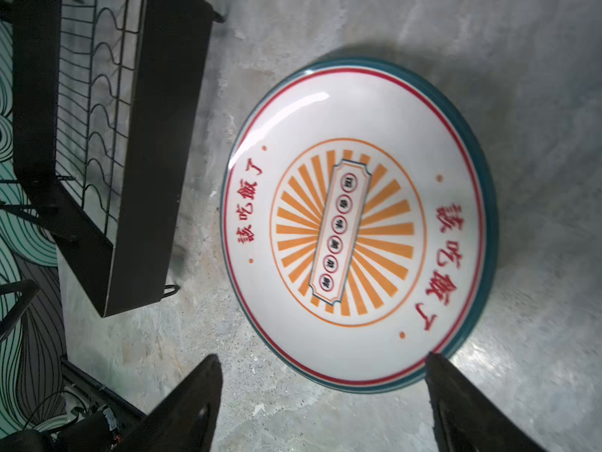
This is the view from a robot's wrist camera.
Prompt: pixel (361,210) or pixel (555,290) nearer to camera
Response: pixel (555,290)

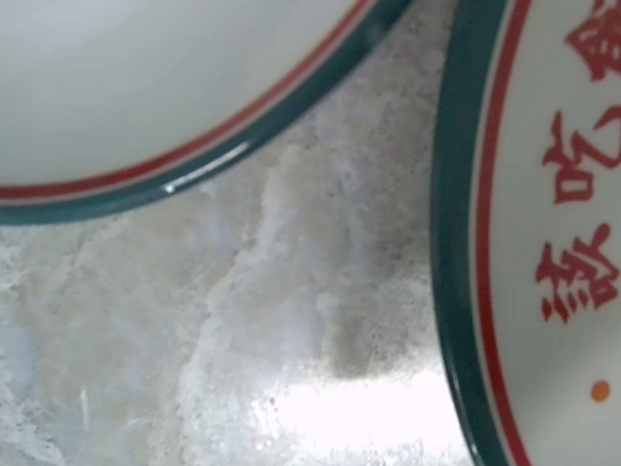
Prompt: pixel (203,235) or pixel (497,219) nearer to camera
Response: pixel (497,219)

